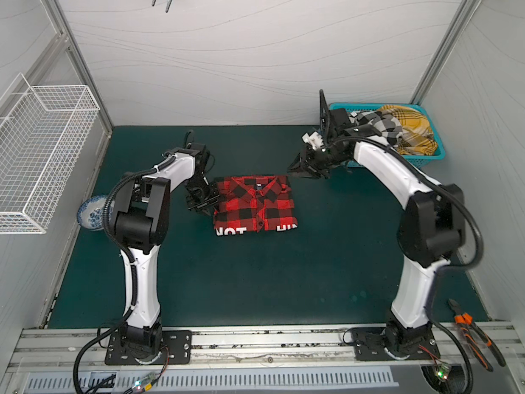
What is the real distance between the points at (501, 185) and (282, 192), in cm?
58.6
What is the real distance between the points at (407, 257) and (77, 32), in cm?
107.9
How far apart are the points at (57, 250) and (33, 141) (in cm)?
36.4
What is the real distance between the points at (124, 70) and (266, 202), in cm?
66.4
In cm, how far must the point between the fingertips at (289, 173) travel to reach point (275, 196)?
12.1
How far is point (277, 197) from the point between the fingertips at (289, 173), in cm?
12.5
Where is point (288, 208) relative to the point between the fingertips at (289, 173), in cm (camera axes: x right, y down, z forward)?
0.4, 11.3, 5.7
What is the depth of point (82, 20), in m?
0.941
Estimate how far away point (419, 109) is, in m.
1.161
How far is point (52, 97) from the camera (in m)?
0.802
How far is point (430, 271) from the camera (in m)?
0.557
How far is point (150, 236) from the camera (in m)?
0.560
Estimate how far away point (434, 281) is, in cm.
57.0
